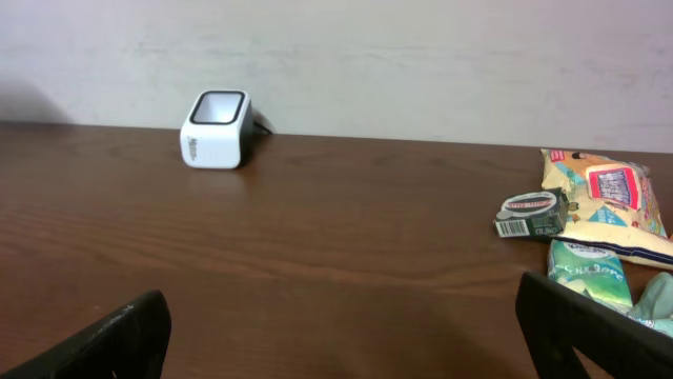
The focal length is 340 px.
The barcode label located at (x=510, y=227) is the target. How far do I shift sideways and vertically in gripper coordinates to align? 7.4 inches right / 4.6 inches down
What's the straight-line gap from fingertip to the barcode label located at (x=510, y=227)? approximately 12.9 inches
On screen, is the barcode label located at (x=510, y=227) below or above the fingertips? above
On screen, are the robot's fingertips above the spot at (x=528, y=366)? yes
